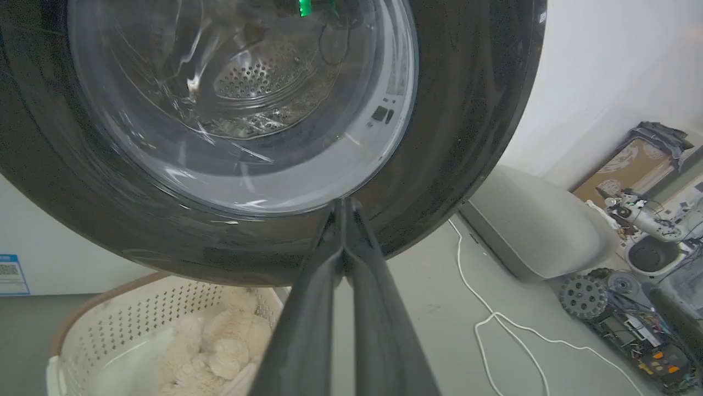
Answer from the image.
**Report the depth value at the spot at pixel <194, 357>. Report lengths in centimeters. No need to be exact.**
~37cm.

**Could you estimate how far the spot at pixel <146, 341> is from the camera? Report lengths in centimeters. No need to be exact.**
~45cm.

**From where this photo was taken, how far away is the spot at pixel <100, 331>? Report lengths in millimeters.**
~365mm.

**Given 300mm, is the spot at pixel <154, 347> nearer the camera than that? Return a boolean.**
False

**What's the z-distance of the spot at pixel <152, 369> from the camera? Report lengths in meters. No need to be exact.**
~0.42m.

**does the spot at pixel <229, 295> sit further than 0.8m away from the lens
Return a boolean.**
False

